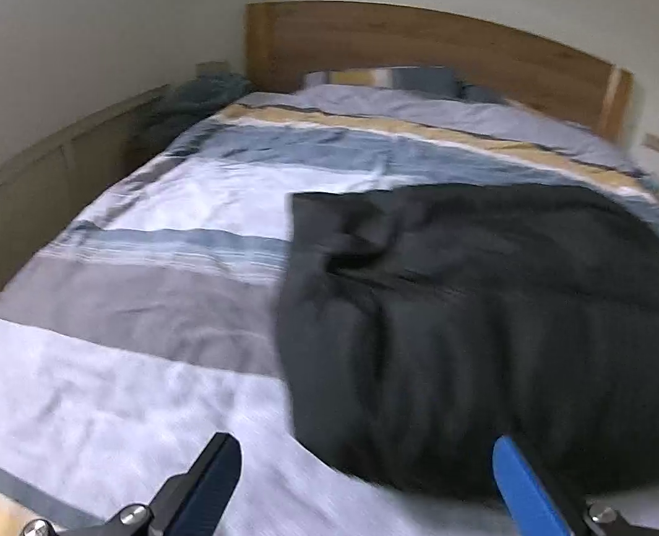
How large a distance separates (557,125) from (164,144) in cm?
168.2

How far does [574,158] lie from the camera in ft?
4.05

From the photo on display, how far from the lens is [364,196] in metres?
0.41

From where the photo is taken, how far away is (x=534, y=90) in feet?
4.87

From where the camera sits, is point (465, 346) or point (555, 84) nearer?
point (465, 346)

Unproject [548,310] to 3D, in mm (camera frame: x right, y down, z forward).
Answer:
(159, 26, 242)

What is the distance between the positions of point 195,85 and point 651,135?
238.4 centimetres

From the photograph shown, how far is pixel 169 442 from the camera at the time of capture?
0.953 ft

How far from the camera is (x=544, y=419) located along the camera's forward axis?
204 millimetres

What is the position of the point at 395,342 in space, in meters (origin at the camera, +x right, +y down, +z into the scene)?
(0.043, 0.048, 0.242)

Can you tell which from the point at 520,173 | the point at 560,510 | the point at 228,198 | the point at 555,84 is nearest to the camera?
the point at 560,510

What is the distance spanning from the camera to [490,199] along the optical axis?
0.35 m

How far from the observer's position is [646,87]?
133.1cm

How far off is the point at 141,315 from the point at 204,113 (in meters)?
1.31

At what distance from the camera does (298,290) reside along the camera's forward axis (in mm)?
294

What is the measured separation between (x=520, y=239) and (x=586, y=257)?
0.06 m

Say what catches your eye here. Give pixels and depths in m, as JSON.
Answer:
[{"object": "folded black garment", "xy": [497, 318], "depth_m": 0.241}, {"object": "striped bedcover", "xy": [126, 362], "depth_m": 0.362}]

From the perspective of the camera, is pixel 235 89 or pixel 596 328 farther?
pixel 235 89
